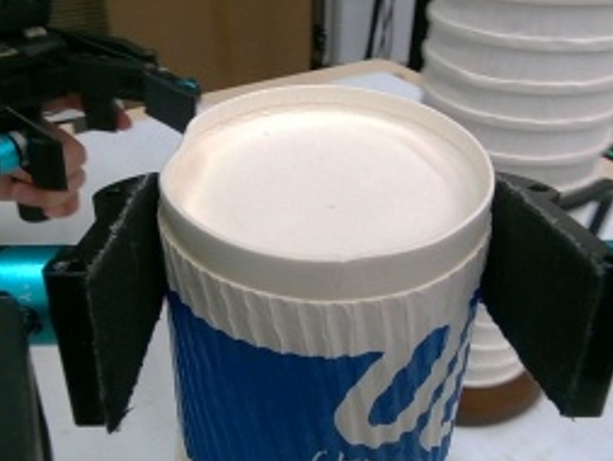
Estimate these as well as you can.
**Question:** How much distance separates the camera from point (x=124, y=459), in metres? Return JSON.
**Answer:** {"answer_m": 0.248}

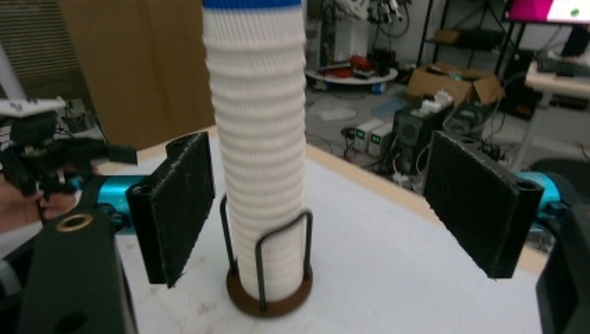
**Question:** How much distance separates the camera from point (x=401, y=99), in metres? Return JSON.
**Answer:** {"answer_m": 2.779}

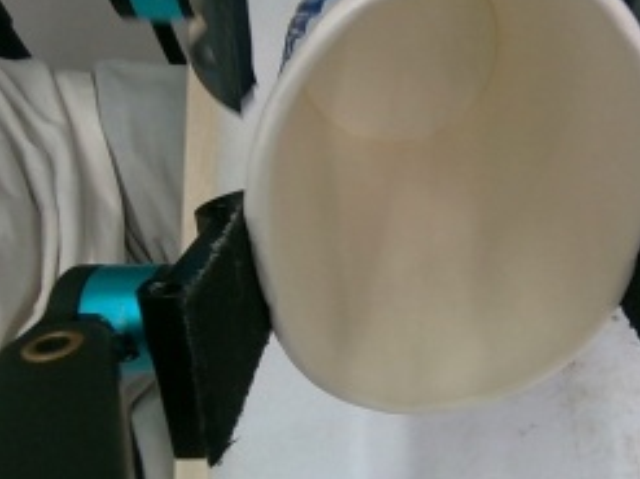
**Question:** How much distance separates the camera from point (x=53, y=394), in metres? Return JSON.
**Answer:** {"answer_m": 0.066}

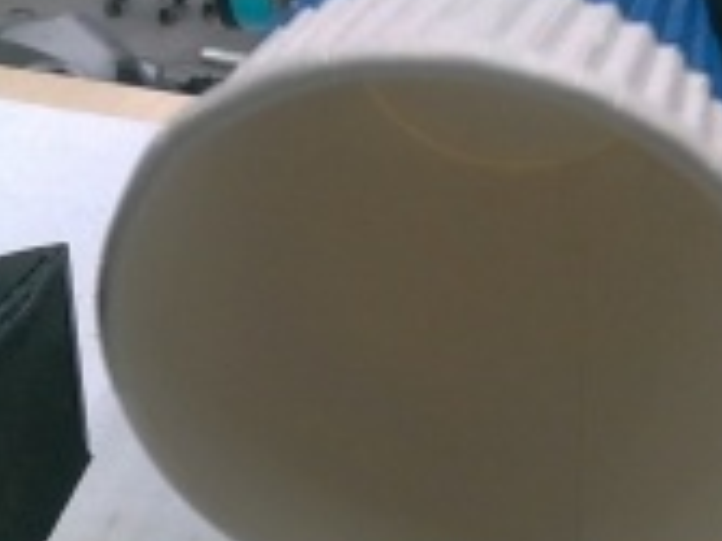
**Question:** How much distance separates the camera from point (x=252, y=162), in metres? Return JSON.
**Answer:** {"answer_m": 0.081}

